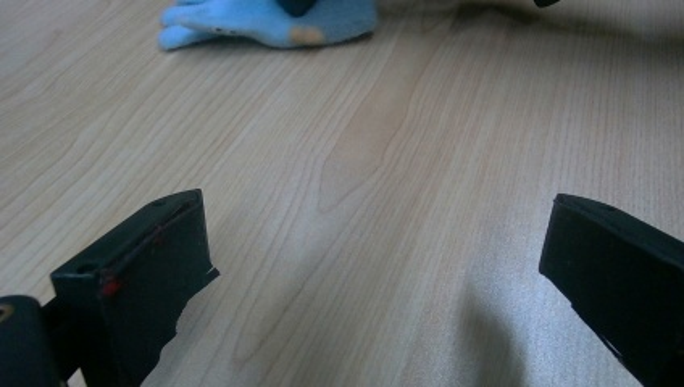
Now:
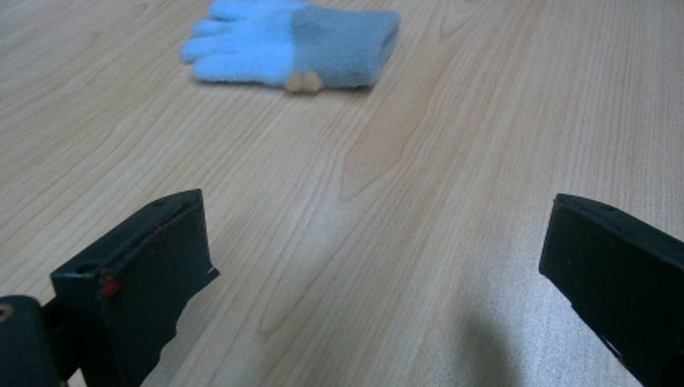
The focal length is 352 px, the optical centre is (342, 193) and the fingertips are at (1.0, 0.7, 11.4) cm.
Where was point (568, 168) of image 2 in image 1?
[555, 171]
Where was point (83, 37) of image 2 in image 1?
[42, 37]
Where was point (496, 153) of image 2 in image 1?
[480, 157]
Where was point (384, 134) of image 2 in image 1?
[364, 138]
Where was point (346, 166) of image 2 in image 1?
[324, 175]
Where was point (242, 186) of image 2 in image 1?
[215, 198]
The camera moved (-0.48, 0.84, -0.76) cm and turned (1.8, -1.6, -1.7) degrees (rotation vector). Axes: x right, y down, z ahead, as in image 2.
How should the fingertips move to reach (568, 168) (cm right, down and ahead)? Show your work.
Same point in image 1: (555, 171)
Lens distortion: small
Corrected for the turn = (555, 171) rotated by (-1.8, 1.6, 1.7) degrees = (569, 188)
Shift in y = 188 - 168 = 20 px
Pixels from centre = 188 - 193 = -5 px
Depth = (focal length * move down - pixels from centre * move ahead) / shift = (352 * 0.84 - (-5) * (-0.76)) / 20 = (295.68 - 3.8) / 20 = 291.88 / 20 = 14.6 cm
Right of the camera = (x - centre x) * depth / focal length = (568 - 342) * 14.6 / 352 = 9.4 cm
Down from the camera = (y - centre y) * depth / focal length = (168 - 193) * 14.6 / 352 = -1.0 cm
From the fingertips = (right, down, depth) - fingertips = (9.4, -1.0, 14.6) - (1.0, 0.7, 11.4) = (8.4, -1.7, 3.2) cm
Would closing now pinch that exact spot? no
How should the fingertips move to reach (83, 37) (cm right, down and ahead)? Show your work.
Same point in image 1: (42, 37)
Lens distortion: small
Corrected for the turn = (42, 37) rotated by (-1.8, 1.6, 1.7) degrees = (67, 45)
Shift in x = 67 - 83 = -16 px
Pixels from centre = 67 - 342 = -275 px
Depth = (focal length * move right - pixels from centre * move ahead) / shift = (352 * (-0.48) - (-275) * (-0.76)) / (-16) = (-168.96 - 209) / (-16) = -377.96 / (-16) = 23.6 cm
Right of the camera ≈ -17.6 cm
Down from the camera ≈ -10.6 cm
From the fingertips = (right, down, depth) - fingertips = (-17.6, -10.6, 23.6) - (1.0, 0.7, 11.4) = (-18.6, -11.3, 12.2) cm
Would closing now pinch that exact spot? no
